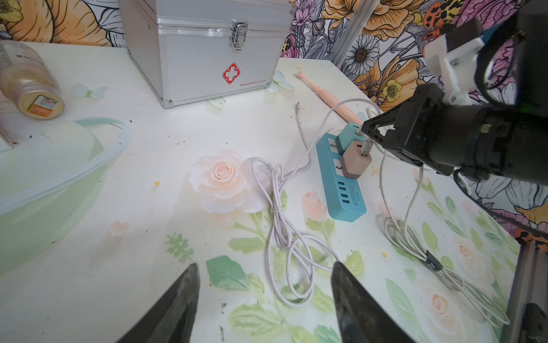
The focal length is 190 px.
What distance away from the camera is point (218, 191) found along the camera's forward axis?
0.904ft

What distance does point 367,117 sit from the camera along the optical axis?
0.558 m

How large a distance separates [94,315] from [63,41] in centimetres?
45.6

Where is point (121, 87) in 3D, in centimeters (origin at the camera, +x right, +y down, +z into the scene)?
(-24.9, -12.4, 32.5)

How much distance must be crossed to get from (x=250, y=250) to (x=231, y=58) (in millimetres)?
299

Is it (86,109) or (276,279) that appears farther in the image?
(86,109)

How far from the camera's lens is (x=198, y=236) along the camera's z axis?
0.233 m

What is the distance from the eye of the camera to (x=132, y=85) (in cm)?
33.7

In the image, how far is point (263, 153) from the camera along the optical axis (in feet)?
1.137

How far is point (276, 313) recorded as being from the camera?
21.4cm

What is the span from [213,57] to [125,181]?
0.220 metres

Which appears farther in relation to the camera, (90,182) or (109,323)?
(90,182)

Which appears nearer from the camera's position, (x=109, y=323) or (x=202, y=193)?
(x=109, y=323)

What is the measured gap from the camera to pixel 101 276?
18.4 centimetres

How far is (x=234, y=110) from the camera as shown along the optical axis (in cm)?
38.7

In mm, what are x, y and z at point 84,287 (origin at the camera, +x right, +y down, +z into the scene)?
(-169, 105, 177)

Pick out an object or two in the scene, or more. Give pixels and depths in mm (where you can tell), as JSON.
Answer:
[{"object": "cable plug", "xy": [367, 148]}, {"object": "pink adapter", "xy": [354, 163], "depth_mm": 319}]

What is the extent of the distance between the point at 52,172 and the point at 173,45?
0.673ft
